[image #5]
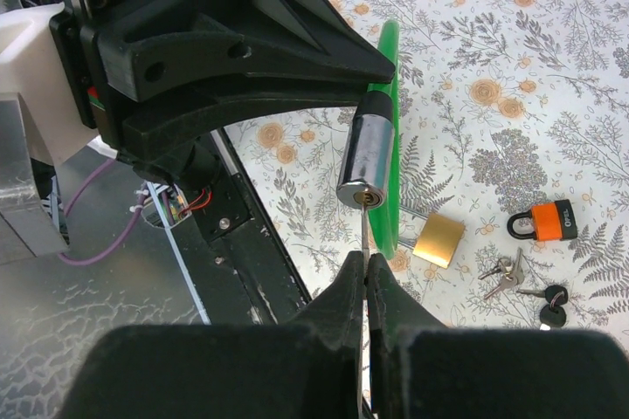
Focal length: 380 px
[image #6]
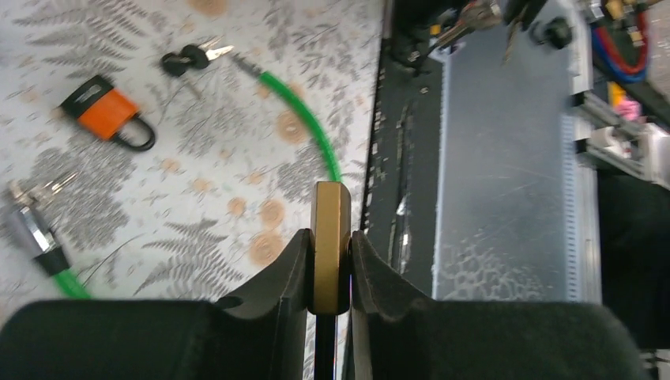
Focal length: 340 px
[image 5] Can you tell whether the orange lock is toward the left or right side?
right

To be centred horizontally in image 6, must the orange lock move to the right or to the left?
right

